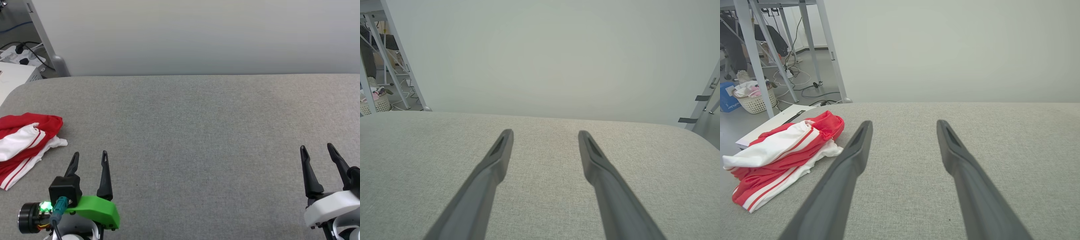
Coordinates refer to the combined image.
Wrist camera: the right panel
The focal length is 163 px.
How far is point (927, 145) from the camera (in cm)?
30.9
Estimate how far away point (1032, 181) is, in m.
0.235
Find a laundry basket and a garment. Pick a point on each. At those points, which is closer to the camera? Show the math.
Laundry basket: at (755, 100), depth ~ 110.3 cm
Garment: at (781, 156), depth ~ 24.5 cm
Comparison: 24.5 < 110.3
Closer to the camera: garment
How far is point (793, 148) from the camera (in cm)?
23.9
